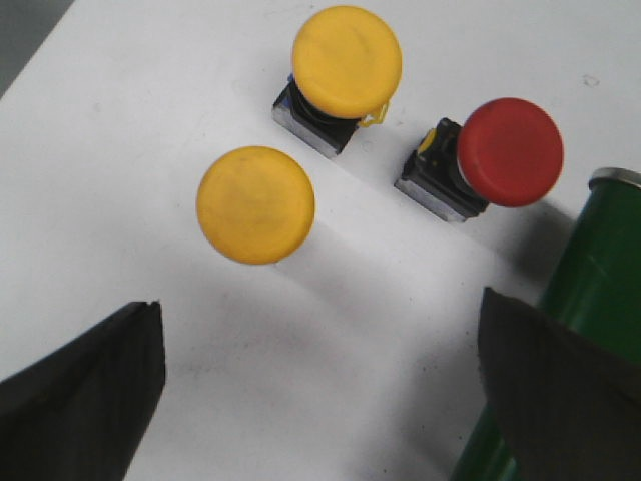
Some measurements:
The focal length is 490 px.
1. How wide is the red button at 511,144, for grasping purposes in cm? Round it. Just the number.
4
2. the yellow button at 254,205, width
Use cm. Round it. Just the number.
4
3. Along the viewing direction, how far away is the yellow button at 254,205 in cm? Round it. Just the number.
16
